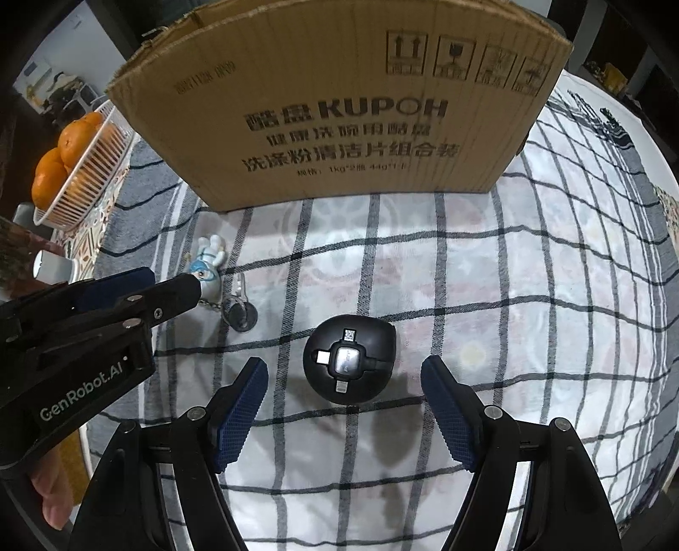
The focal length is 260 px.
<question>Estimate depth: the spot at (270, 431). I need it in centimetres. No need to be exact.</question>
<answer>About 16 centimetres from the camera.</answer>
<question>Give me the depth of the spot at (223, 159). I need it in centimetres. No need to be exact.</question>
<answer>Approximately 14 centimetres.</answer>
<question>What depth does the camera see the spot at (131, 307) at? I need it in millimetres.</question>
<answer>It's about 72 millimetres away.</answer>
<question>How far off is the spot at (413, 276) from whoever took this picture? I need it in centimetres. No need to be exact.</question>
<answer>That's 18 centimetres.</answer>
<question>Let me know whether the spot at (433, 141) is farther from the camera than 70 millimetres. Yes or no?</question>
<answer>yes</answer>
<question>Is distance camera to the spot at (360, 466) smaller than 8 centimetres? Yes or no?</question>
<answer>no</answer>
